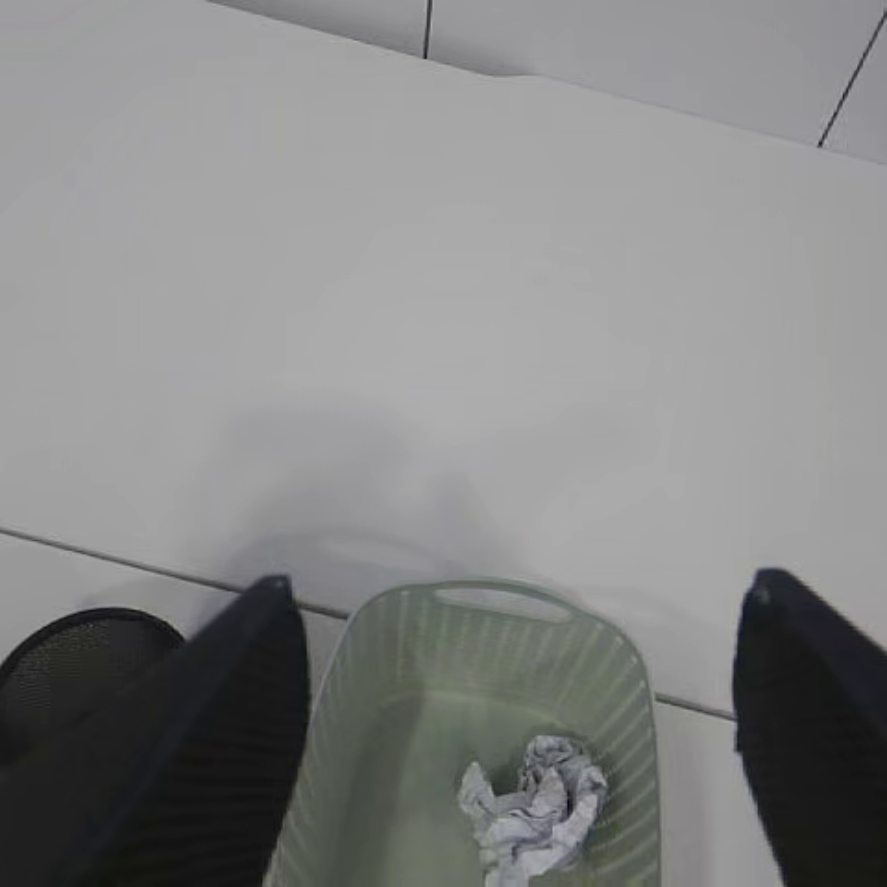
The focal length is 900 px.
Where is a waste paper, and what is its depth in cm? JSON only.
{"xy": [533, 804], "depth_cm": 41.2}
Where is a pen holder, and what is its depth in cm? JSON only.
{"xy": [61, 675], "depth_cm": 39.9}
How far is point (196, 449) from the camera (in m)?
0.570
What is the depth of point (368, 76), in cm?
84.0
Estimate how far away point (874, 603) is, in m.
0.581
